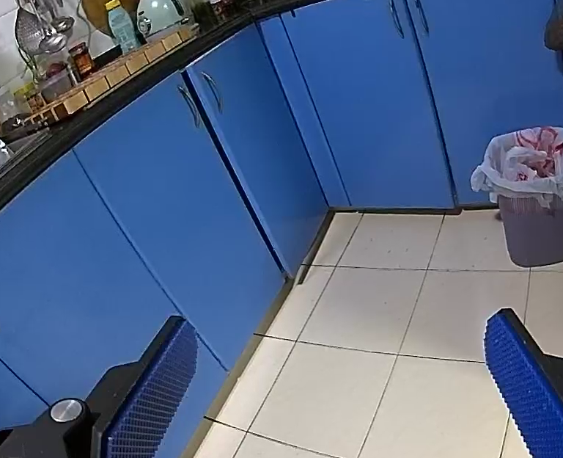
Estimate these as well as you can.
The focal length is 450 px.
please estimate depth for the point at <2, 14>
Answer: roughly 42.4 inches
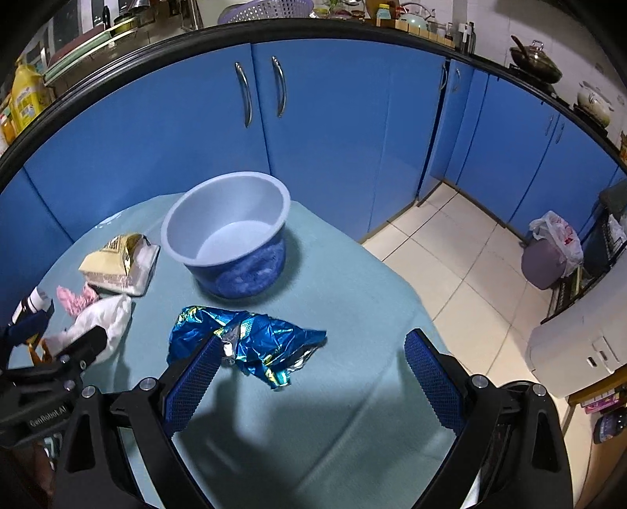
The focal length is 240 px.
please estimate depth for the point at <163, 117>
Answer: roughly 9.3 inches
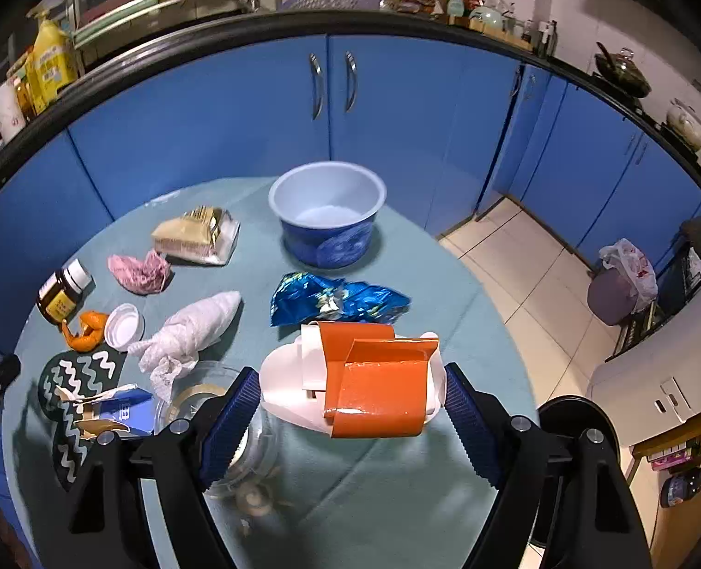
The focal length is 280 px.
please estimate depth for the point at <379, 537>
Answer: roughly 4.3 inches
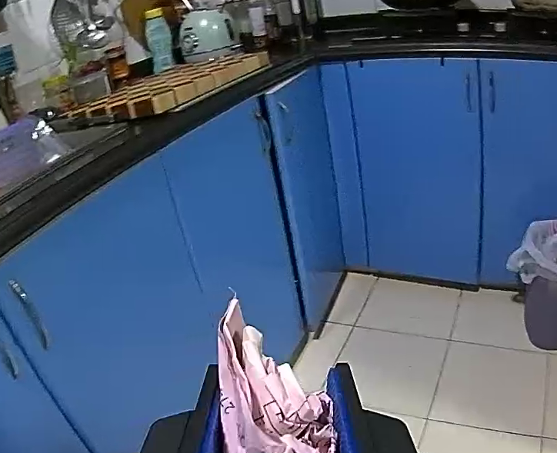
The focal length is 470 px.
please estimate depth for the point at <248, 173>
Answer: roughly 41.0 inches
